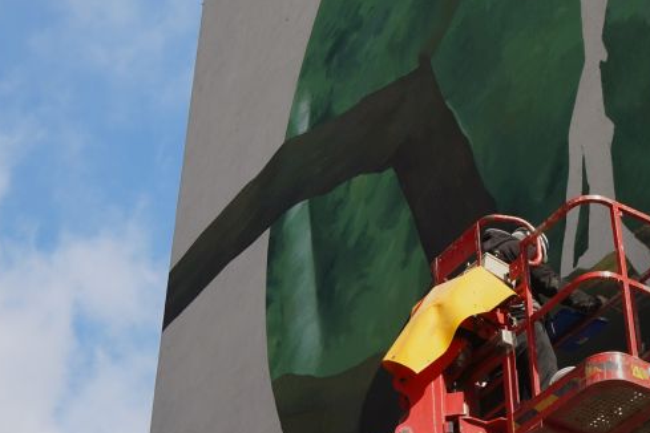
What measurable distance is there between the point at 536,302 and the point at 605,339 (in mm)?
1255

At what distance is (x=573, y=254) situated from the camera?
10.6m

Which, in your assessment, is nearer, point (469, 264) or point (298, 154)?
point (469, 264)

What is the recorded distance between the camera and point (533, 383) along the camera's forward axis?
27.1 feet

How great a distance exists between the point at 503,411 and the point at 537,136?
3476 millimetres

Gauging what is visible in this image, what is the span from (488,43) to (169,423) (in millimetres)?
6500

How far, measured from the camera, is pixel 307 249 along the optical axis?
15.3 metres

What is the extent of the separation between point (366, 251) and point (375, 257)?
24 cm

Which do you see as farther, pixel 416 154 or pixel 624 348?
pixel 416 154

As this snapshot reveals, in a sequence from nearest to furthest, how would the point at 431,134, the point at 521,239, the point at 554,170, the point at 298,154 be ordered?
the point at 521,239 < the point at 554,170 < the point at 431,134 < the point at 298,154

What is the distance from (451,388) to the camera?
29.7ft

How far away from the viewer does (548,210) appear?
11.2 metres

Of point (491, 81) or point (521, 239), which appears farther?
point (491, 81)

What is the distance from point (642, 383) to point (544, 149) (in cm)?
410

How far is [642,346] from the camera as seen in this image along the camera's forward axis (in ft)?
31.5

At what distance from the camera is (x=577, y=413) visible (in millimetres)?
7804

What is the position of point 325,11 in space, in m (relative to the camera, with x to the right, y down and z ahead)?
(-0.01, -2.31, 16.87)

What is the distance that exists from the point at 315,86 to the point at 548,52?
5.01 meters

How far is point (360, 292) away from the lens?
13.9 m

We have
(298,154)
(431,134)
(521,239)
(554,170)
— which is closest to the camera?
(521,239)

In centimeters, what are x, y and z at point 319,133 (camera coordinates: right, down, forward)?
(-6, -88, 1595)

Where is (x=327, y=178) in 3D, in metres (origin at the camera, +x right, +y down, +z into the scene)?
(0.03, -0.38, 15.29)

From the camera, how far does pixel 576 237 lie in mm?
10670
